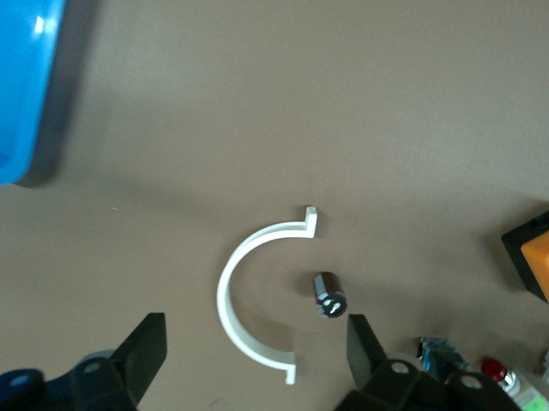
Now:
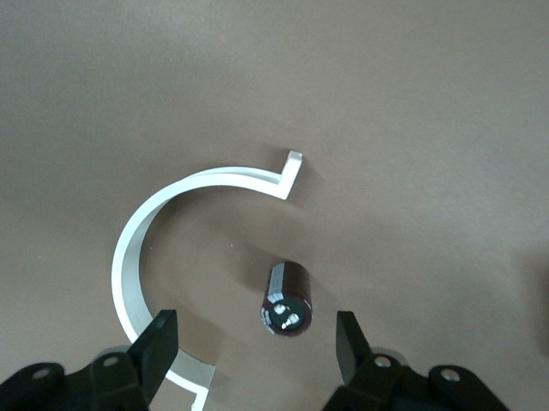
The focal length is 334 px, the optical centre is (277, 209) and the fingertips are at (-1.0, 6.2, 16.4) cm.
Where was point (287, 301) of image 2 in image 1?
[330, 296]
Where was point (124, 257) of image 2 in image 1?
[223, 300]
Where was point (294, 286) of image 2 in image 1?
[332, 286]
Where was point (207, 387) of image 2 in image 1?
[294, 364]
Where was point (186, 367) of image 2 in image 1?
[276, 356]
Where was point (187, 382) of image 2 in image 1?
[279, 364]
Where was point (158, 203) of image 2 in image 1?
[236, 262]
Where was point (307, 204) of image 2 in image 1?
[325, 234]
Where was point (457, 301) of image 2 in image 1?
[436, 269]
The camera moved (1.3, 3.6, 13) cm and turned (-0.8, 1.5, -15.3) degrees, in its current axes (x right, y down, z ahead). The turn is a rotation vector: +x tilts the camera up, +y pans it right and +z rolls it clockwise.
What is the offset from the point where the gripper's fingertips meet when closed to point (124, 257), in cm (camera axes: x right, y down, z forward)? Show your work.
Same point in image 1: (223, 300)
Lens distortion: small
Corrected for the turn = (223, 300) rotated by (0.8, -1.5, 15.3) degrees = (193, 277)
Disparity in x = 193 - 124 = 69 px
Pixels from centre = 193 - 277 = -84 px
Depth = (focal length × move right - pixels from centre × move ahead) / disparity = (334 × 1.3 - (-84) × 13) / 69 = (434.2 - (-1092)) / 69 = 1526.2 / 69 = 22.1 cm
Right of the camera = (x - centre x) × depth / focal length = (124 - 277) × 22.1 / 334 = -10.1 cm
Down from the camera = (y - centre y) × depth / focal length = (257 - 209) × 22.1 / 334 = 3.2 cm
Offset = (right, down, depth) - fingertips = (-10.1, 3.2, 22.1) - (-1.0, 6.2, 16.4) = (-9.1, -3.0, 5.7) cm
Between the fingers? no
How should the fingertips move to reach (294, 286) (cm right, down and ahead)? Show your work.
Same point in image 1: (332, 286)
Lens distortion: small
Corrected for the turn = (332, 286) rotated by (0.8, -1.5, 15.3) degrees = (302, 291)
Disparity in x = 302 - 294 = 8 px, too small to triangulate
Depth by eye ≈ 19.6 cm
Right of the camera = (x - centre x) × depth / focal length = (294 - 277) × 19.6 / 334 = 1.0 cm
Down from the camera = (y - centre y) × depth / focal length = (286 - 209) × 19.6 / 334 = 4.5 cm
Offset = (right, down, depth) - fingertips = (1.0, 4.5, 19.6) - (-1.0, 6.2, 16.4) = (2.0, -1.7, 3.2) cm
Between the fingers? no
